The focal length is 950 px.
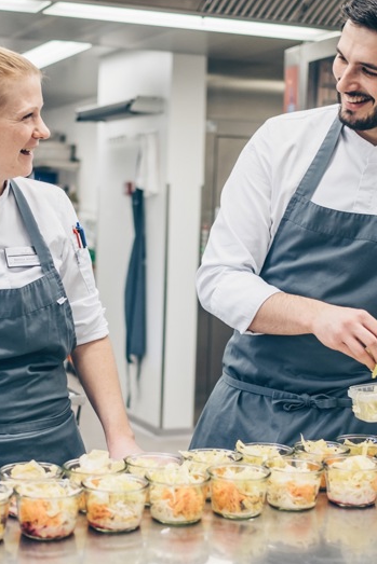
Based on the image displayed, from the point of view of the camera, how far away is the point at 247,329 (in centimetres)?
204

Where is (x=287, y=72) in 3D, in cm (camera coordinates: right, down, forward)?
(51, -108, 497)

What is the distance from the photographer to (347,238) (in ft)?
7.06

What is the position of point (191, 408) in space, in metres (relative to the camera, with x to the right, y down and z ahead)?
(0.02, 0.93, 6.96)

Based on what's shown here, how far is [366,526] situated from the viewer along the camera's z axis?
1580 mm

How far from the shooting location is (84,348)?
2.21 metres

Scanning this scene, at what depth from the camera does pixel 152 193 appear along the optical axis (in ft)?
23.0

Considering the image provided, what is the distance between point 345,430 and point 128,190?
17.9 feet

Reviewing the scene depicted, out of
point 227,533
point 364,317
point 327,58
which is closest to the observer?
point 227,533

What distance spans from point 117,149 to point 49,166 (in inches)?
140

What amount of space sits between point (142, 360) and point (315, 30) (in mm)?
2884

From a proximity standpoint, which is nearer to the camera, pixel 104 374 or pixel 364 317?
pixel 364 317

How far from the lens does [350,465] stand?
5.43 feet

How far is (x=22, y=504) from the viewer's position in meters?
1.43

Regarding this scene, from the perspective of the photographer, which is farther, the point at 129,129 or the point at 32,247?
the point at 129,129

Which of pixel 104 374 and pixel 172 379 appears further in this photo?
pixel 172 379

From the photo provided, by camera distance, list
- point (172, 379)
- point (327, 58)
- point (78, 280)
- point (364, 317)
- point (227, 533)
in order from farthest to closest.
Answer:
point (172, 379), point (327, 58), point (78, 280), point (364, 317), point (227, 533)

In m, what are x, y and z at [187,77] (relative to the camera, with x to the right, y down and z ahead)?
(-0.01, -1.47, 6.89)

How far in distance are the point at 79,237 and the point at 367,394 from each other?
0.81 m

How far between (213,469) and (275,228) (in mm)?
789

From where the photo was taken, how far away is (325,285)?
7.03ft

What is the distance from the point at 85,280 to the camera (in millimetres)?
2191

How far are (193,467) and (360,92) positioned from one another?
0.91 meters
